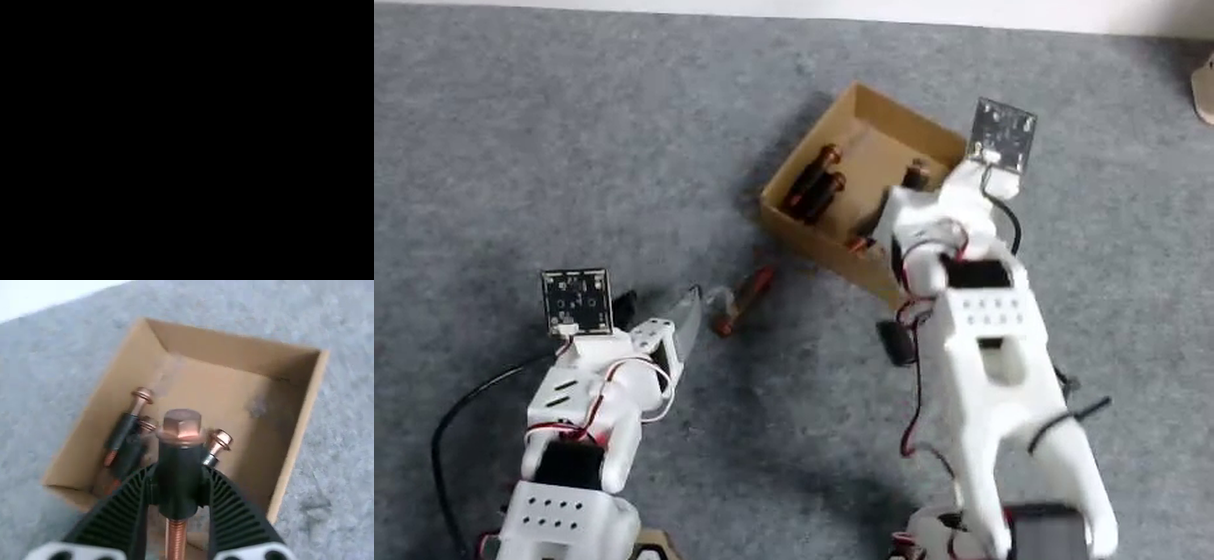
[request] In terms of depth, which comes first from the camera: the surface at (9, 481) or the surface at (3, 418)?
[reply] surface at (9, 481)
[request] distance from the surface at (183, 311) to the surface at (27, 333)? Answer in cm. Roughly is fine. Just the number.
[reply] 24
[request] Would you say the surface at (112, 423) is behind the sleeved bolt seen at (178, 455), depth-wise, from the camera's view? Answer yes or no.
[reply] yes
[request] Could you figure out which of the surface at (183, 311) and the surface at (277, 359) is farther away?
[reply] surface at (183, 311)
